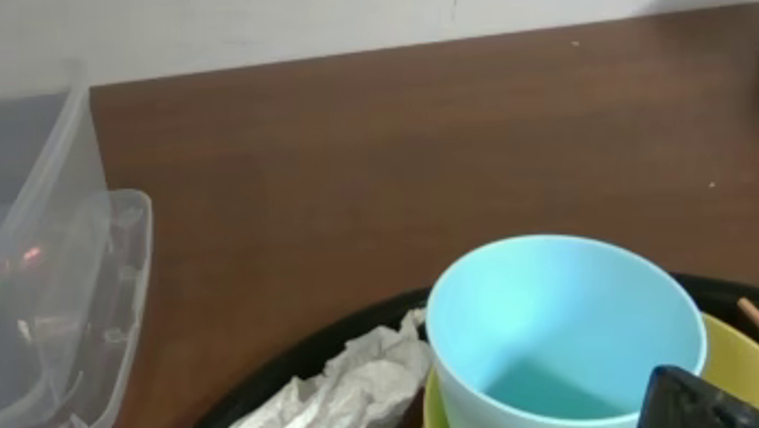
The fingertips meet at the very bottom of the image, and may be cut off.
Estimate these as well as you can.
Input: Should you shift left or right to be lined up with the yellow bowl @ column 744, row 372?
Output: Right.
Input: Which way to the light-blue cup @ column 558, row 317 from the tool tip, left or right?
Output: Right.
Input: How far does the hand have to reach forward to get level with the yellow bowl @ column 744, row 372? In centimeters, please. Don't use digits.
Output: Eleven centimetres.
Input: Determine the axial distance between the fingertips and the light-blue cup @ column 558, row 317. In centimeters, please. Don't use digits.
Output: Thirteen centimetres.
